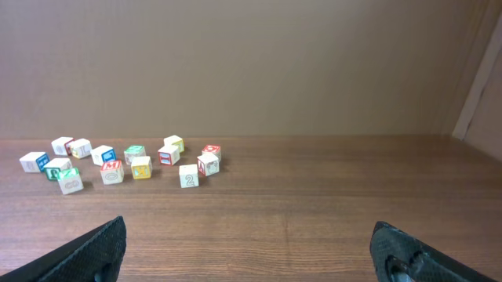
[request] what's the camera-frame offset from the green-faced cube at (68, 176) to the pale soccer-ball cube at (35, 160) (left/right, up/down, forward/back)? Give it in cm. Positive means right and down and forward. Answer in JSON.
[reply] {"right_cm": -10.1, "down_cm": -2.3, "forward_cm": 5.5}
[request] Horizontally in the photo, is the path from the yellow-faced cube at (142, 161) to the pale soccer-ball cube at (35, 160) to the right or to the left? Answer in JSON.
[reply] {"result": "left"}
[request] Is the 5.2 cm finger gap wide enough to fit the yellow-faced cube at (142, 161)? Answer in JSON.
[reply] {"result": true}
